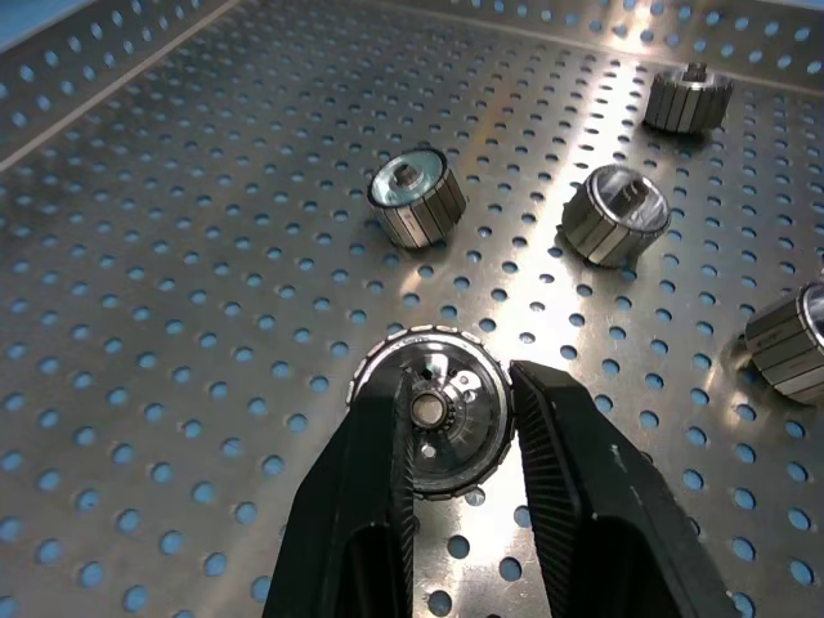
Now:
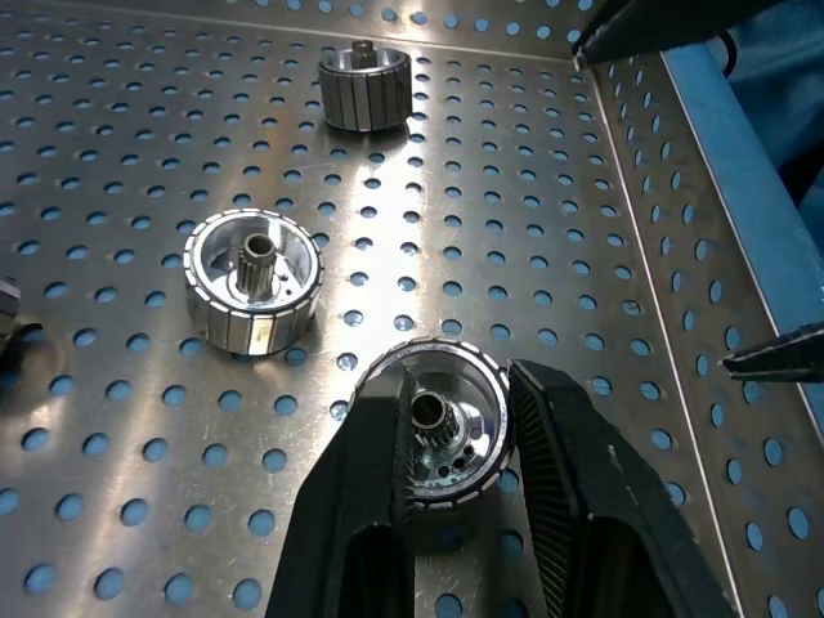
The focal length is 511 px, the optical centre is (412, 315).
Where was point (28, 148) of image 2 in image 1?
[438, 105]
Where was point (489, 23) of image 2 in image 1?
[791, 65]
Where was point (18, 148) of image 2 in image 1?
[431, 104]
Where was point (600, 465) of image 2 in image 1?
on the gripper
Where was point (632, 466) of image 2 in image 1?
on the gripper
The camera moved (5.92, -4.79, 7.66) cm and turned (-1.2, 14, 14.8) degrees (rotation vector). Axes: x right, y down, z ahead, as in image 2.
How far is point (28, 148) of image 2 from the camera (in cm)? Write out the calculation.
Match in image 1: (438, 105)
Lens distortion: small
Without the rotation = (438, 105) rotated by (1.2, -14, -14.8) degrees = (254, 103)
Shift in x = 254 - 28 = 226 px
Pixels from centre = 254 - 412 = -158 px
Depth = (focal length * move right - pixels from centre * move ahead) / shift = (511 * 5.92 - (-158) * 7.66) / 226 = (3025.12 - (-1210.28)) / 226 = 4235.4 / 226 = 18.7 cm
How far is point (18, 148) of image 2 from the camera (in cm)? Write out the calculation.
Match in image 1: (431, 104)
Lens distortion: small
Without the rotation = (431, 104) rotated by (1.2, -14, -14.8) degrees = (246, 103)
Shift in x = 246 - 18 = 228 px
Pixels from centre = 246 - 412 = -166 px
Depth = (focal length * move right - pixels from centre * move ahead) / shift = (511 * 5.92 - (-166) * 7.66) / 228 = (3025.12 - (-1271.56)) / 228 = 4296.68 / 228 = 18.8 cm
